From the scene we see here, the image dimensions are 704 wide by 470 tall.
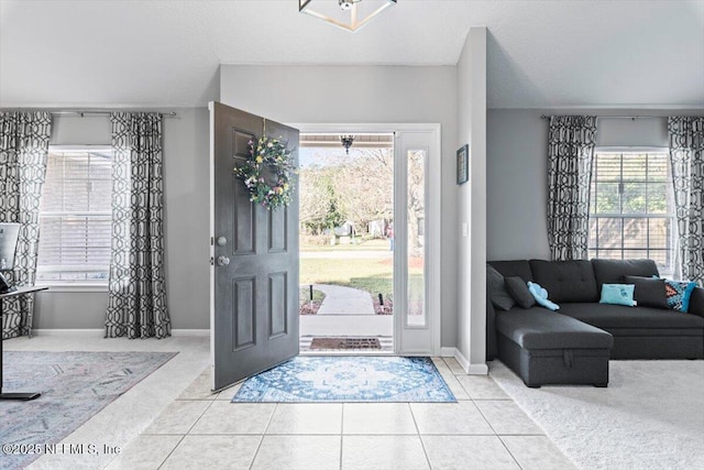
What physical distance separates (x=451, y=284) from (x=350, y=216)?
463 centimetres

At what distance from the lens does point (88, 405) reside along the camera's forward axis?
3.02 m

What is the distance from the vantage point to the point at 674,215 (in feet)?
16.7

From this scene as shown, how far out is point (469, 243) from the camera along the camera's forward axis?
3777 millimetres

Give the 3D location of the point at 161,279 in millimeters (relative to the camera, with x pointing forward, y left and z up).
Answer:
(4891, 2167, -500)

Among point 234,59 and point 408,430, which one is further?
point 234,59

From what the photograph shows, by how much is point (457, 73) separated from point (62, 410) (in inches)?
169

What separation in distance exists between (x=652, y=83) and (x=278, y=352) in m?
4.71

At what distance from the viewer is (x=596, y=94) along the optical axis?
186 inches

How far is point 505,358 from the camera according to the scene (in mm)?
3869

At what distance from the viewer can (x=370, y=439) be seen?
2.54 meters

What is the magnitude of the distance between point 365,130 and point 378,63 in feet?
2.19

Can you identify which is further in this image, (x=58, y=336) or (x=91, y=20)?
(x=58, y=336)

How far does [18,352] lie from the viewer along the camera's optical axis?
4.27 m

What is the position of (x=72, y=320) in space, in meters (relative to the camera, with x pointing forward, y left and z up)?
(5.01, 3.26, -1.00)

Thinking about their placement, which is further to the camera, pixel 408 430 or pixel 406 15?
pixel 406 15

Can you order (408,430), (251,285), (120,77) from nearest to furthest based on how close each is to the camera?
(408,430) → (251,285) → (120,77)

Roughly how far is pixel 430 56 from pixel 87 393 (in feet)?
13.4

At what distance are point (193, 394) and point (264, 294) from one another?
0.95m

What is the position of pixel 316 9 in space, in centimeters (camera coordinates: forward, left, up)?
(366, 30, 192)

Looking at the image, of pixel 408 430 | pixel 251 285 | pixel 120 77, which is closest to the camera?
pixel 408 430

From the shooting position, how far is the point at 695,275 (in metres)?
4.91

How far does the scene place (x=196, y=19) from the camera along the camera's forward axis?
3.75 meters
